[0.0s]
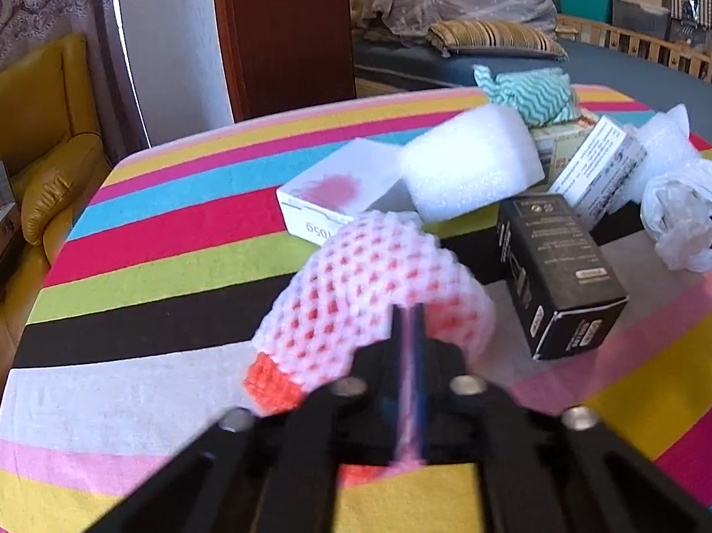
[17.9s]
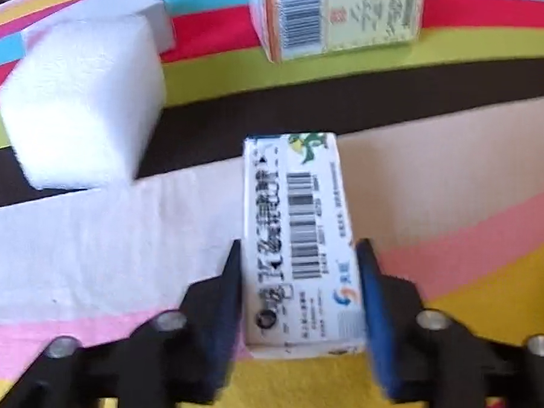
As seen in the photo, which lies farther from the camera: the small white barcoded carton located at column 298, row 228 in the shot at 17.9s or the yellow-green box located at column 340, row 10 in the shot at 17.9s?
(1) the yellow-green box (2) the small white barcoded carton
1

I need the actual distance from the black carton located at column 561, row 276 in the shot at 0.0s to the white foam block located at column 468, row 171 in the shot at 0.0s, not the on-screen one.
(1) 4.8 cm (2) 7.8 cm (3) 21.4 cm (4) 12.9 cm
2

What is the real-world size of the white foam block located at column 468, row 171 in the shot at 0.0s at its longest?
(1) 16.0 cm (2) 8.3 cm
2

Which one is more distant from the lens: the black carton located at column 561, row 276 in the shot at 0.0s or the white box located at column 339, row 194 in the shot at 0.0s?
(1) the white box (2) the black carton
1

